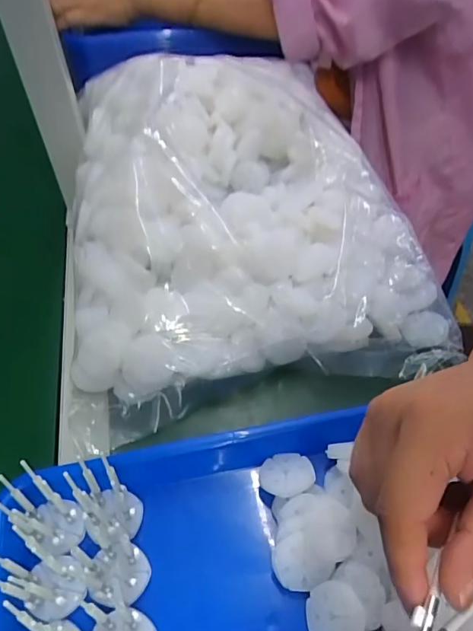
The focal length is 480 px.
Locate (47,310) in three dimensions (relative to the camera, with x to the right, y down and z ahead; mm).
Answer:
(-237, -2, 608)

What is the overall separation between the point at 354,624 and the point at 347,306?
0.799 ft

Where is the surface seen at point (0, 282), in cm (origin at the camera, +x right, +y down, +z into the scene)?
(-29.4, -3.7, 61.0)

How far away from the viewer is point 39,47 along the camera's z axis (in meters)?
0.445

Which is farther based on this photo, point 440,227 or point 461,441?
point 440,227

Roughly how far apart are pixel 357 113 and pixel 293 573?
28.25 inches

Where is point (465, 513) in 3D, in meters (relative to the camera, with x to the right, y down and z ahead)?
(0.102, 0.088, 0.201)

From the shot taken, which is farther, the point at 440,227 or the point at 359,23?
the point at 440,227

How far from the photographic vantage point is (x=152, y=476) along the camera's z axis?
1.050ft

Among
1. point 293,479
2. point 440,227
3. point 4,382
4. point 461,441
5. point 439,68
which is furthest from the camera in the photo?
point 440,227

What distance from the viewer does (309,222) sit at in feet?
1.479

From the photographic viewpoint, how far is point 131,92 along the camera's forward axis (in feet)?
1.706

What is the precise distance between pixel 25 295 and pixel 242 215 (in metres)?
0.311

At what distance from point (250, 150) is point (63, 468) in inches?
15.62

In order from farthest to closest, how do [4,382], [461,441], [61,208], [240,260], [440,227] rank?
[440,227] → [4,382] → [61,208] → [240,260] → [461,441]

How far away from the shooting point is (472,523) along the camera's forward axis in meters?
0.194

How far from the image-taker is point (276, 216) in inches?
18.26

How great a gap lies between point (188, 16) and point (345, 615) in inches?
31.17

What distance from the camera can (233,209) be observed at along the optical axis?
477 millimetres

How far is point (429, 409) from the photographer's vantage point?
0.205 metres

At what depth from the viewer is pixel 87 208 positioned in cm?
45.1

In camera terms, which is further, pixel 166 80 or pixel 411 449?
pixel 166 80

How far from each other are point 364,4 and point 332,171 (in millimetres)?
294
